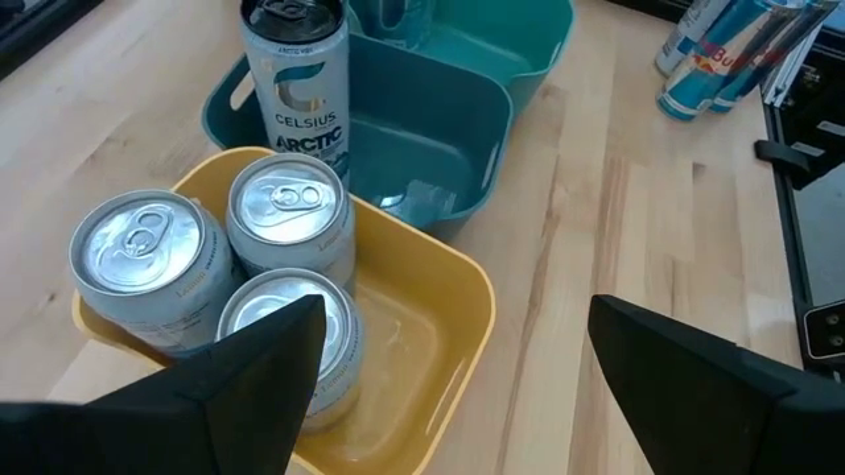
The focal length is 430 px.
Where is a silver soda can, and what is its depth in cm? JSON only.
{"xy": [295, 31], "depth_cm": 22.3}
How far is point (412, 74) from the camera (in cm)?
35.4
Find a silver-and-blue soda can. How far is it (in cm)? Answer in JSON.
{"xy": [753, 20], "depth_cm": 37.4}
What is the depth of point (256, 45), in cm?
22.4
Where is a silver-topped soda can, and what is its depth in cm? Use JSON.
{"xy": [156, 272], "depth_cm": 18.5}
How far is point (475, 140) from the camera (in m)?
0.375
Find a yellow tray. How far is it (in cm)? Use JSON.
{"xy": [424, 290], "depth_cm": 29.9}
